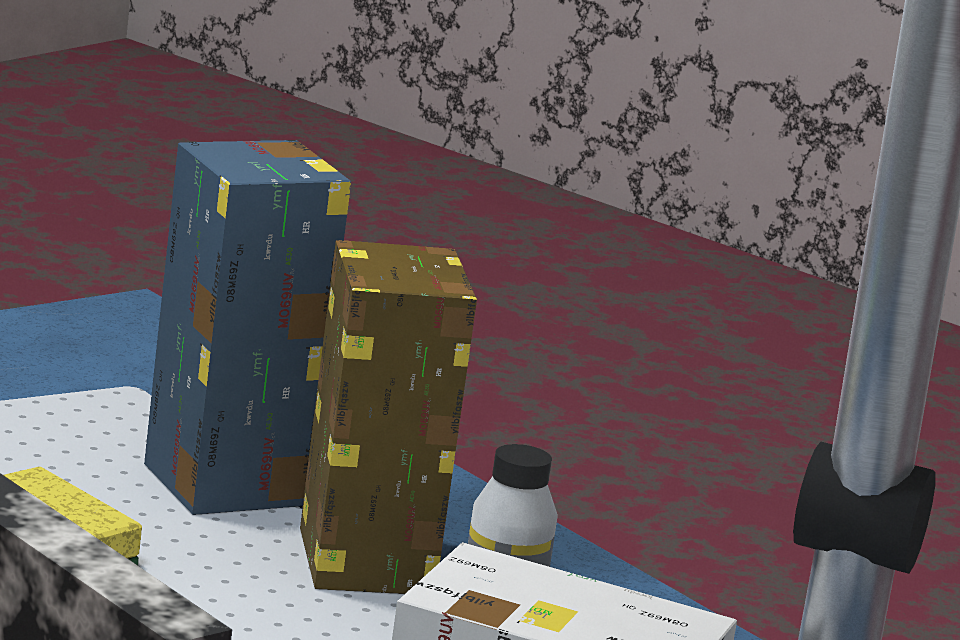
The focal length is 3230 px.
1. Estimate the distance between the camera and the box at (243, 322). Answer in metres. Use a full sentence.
The depth of the box at (243, 322) is 1.80 m.
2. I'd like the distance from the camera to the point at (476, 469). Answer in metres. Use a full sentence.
From where the picture was taken, the point at (476, 469) is about 4.23 m away.
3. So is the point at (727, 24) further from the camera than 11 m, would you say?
Nope
